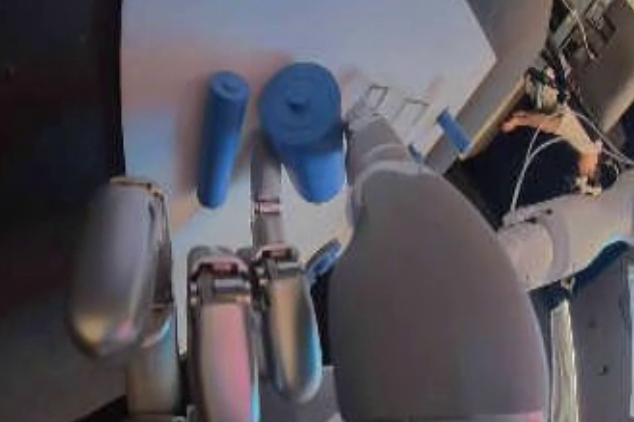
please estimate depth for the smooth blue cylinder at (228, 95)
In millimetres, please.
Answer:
79 millimetres
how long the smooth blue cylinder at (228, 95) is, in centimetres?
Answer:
4.8 centimetres
